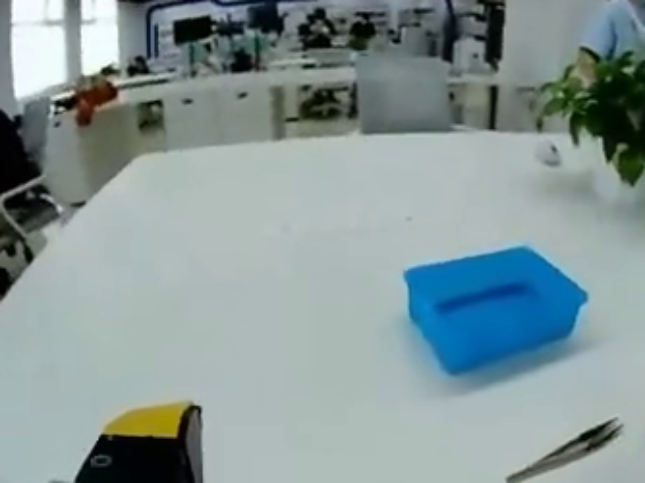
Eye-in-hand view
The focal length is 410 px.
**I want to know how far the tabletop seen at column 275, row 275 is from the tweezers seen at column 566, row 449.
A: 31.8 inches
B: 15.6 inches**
B: 15.6 inches

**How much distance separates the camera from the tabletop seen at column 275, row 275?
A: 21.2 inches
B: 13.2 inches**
A: 21.2 inches

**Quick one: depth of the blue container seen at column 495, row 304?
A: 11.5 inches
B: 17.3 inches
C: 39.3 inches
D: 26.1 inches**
B: 17.3 inches

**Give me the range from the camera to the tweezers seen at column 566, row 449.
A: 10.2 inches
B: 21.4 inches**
A: 10.2 inches

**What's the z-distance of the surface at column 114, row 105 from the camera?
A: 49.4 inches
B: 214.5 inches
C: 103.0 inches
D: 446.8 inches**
C: 103.0 inches

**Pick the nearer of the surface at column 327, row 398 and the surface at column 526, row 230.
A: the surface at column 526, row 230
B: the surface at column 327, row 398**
B: the surface at column 327, row 398

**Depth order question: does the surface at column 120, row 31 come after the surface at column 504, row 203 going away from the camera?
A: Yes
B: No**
A: Yes

